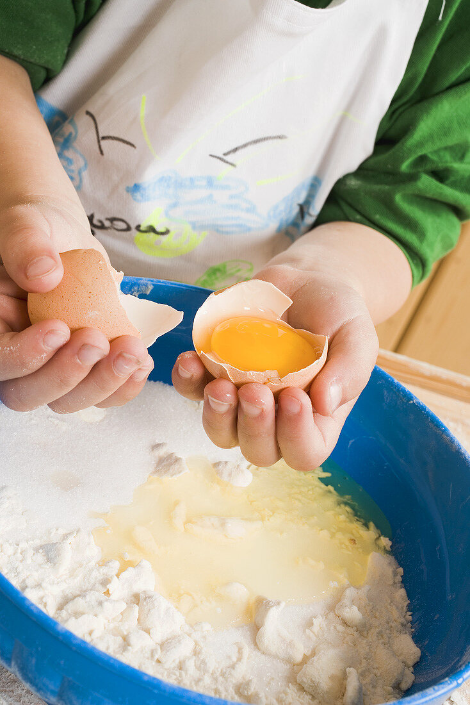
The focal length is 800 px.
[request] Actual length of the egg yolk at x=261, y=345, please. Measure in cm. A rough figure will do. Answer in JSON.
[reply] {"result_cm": 4}
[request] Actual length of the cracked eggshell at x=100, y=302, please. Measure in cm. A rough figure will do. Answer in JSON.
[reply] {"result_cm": 5}
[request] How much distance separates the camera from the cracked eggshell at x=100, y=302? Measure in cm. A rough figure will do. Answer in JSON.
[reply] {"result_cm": 29}
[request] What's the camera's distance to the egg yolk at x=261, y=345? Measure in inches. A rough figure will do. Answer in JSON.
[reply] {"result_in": 13}
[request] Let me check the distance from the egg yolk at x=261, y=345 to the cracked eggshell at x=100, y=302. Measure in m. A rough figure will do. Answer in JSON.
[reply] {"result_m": 0.07}
